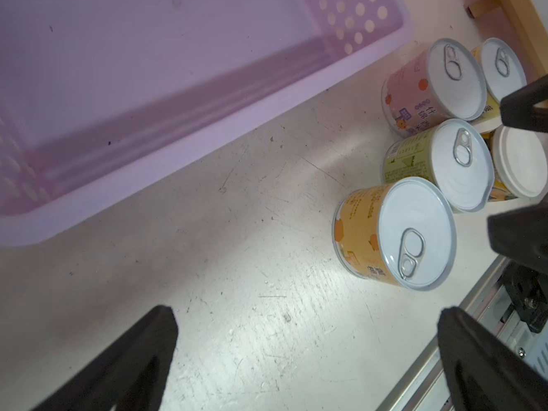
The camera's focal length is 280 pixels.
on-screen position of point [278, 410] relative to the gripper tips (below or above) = below
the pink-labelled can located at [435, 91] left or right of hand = right
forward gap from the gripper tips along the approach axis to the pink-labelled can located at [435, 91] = 17.4 centimeters
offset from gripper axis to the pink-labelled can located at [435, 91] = right: 11.0 centimeters, up: 3.4 centimeters
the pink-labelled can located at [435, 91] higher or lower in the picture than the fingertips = higher
